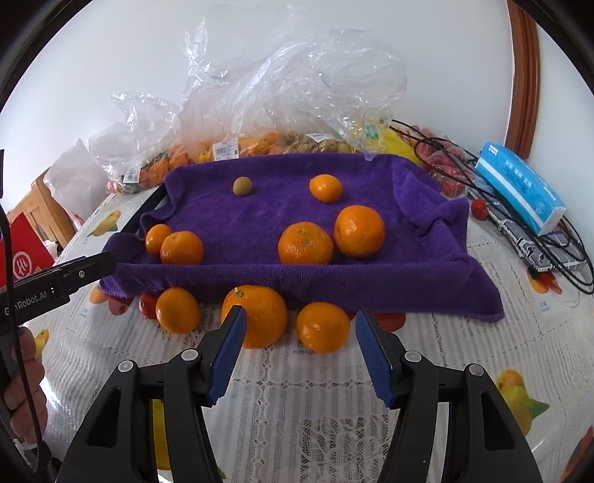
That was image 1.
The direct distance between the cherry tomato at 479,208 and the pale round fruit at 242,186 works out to 305 mm.
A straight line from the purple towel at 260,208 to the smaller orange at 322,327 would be 168 mm long.
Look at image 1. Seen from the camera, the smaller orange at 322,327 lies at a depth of 128 mm.
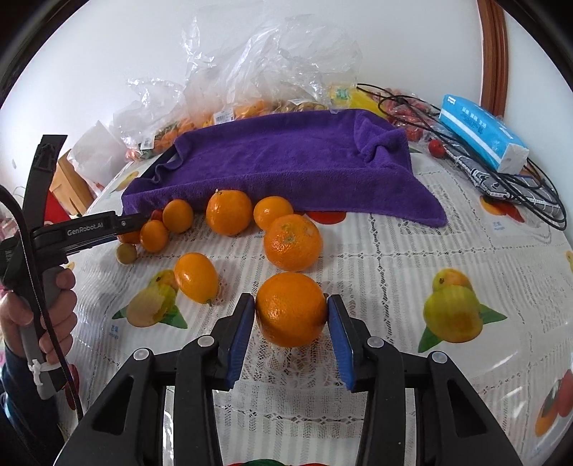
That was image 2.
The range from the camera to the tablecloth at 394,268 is 153 mm.
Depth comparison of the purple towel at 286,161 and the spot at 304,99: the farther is the spot at 304,99.
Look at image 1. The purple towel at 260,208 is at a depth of 254 mm.
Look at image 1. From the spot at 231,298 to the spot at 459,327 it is 168 mm.
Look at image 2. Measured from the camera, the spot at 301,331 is 105 mm away.
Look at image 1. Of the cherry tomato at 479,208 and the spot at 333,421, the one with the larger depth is the cherry tomato at 479,208.
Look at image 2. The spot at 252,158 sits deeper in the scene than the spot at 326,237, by 105 mm.
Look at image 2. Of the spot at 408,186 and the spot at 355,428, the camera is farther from the spot at 408,186.
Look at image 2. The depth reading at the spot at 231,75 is 302 mm.
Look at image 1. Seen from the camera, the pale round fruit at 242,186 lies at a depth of 268 mm.
